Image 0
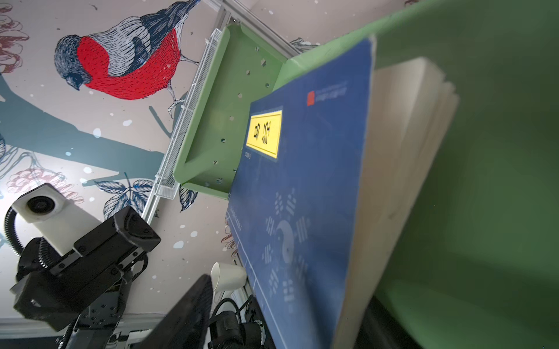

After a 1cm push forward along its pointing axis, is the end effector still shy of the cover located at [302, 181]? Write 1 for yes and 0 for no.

1

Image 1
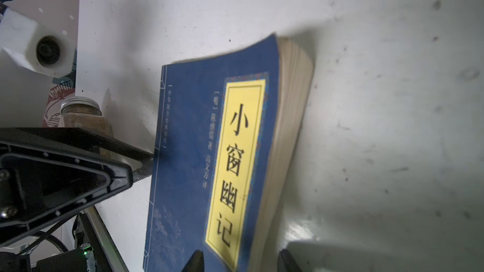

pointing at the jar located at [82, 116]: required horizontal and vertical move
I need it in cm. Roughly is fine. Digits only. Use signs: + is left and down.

(20, -3)

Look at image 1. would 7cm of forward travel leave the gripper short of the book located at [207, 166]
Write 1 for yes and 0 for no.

0

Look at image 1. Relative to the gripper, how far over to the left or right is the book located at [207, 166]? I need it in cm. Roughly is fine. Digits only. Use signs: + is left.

2

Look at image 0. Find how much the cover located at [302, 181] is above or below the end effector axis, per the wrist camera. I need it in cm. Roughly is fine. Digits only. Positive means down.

-4

